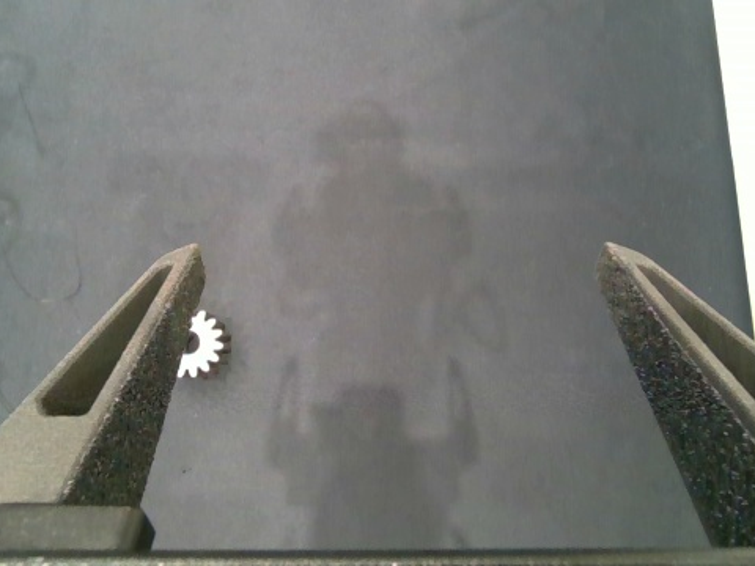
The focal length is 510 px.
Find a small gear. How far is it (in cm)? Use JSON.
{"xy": [208, 348], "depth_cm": 31.2}
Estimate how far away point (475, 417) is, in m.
0.333
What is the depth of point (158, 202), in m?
0.353
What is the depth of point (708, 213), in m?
0.359
